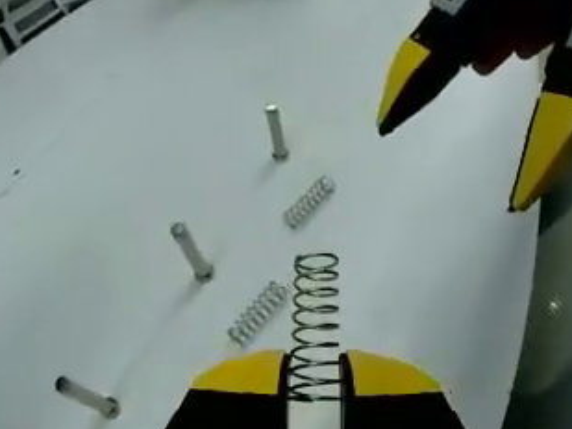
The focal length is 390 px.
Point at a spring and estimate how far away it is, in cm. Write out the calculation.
Pixel: (300, 211)
Endpoints: (287, 224), (332, 180)
Size in the image = sqrt((332 - 287)**2 + (224 - 180)**2) = 63 px
True size ~ 5.5 cm
Distance from the camera = focal length * true size / size in the image = 390 * 5.5 / 63 = 34.0 cm
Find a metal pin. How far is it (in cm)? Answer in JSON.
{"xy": [202, 267], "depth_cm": 27.5}
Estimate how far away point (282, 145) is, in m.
0.362
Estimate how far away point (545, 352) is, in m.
0.229
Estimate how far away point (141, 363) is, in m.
0.235
